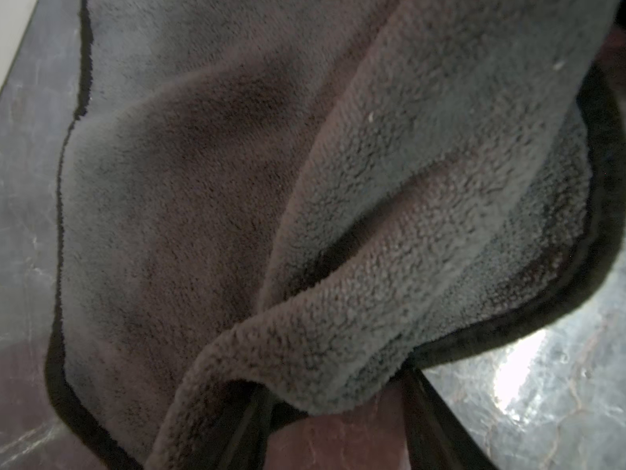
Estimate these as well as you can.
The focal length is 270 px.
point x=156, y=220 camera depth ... 12.1 cm.
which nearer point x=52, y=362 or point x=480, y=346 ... Point x=480, y=346.
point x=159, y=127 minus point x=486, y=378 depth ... 3.0 cm.
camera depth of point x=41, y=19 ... 13.8 cm.
